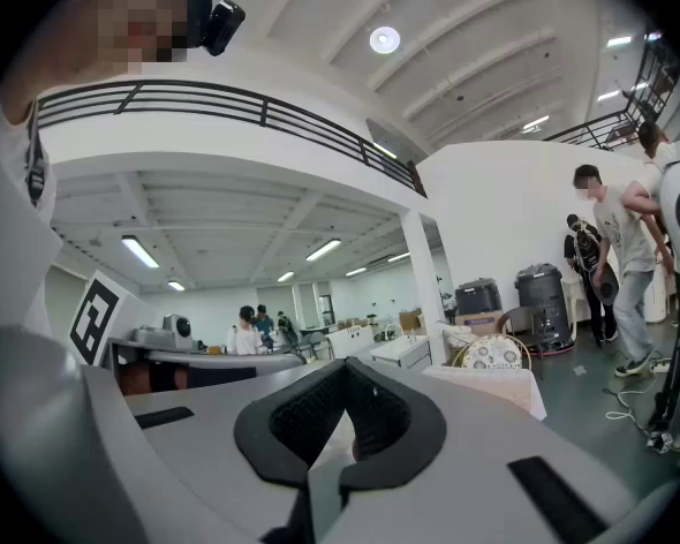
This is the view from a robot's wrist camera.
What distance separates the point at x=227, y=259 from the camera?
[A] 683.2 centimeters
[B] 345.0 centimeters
B
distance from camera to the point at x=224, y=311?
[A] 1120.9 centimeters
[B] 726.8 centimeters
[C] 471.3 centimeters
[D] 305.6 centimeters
C
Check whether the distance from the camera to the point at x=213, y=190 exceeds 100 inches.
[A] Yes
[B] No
B
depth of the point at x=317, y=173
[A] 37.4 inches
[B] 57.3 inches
B
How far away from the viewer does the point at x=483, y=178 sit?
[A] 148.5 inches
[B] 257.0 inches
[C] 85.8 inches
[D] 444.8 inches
C
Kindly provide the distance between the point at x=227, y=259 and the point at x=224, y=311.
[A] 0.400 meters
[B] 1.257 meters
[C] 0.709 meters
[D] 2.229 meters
D
